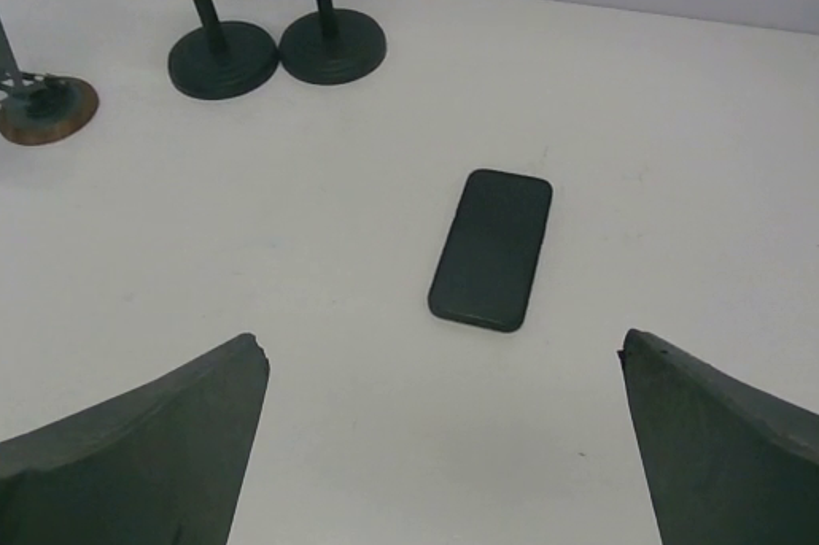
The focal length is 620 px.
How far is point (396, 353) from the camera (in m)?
0.458
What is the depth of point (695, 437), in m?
0.106
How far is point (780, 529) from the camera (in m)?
0.079
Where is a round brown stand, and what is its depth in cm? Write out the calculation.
Pixel: (59, 110)
Edges: (3, 135), (92, 89)
Apparent size = √((92 - 3)² + (135 - 89)²) = 100 px
Physical size ≈ 9.1 cm
Distance = focal length × physical size / apparent size = 620 × 9.1 / 100 = 56.4 cm
